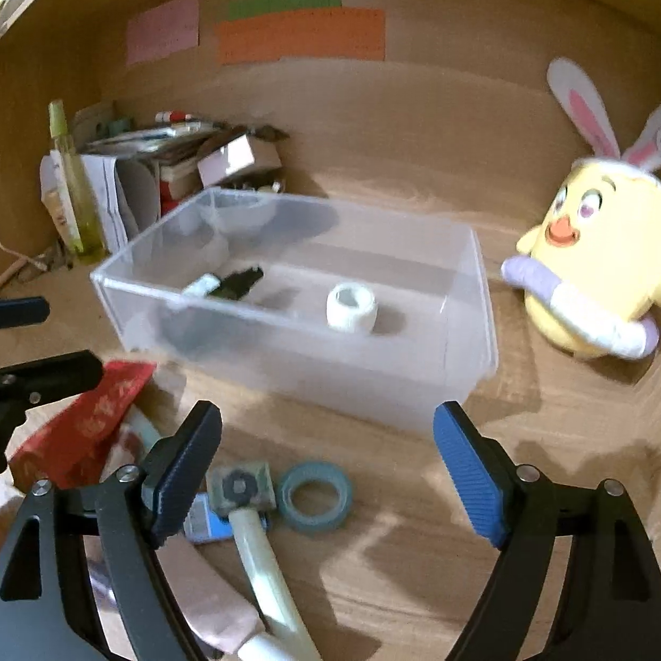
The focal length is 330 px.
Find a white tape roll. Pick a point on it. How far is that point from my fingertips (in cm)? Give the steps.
Where the fingertips would meet: at (328, 413), depth ≈ 12.9 cm
White tape roll: at (350, 306), depth ≈ 26.1 cm
Forward = object depth - fingertip depth = 26.1 - 12.9 = 13.2 cm
Right of the fingertips ≈ 1.9 cm
Down from the fingertips ≈ -5.0 cm
Total distance = sqrt(forward^2 + right^2 + down^2) = sqrt(13.2^2 + 1.9^2 + (-5.0)^2) = 14.2 cm
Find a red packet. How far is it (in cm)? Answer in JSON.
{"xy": [69, 448], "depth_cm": 13.6}
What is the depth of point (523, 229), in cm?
31.5
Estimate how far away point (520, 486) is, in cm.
6.4
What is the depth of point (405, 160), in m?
0.322
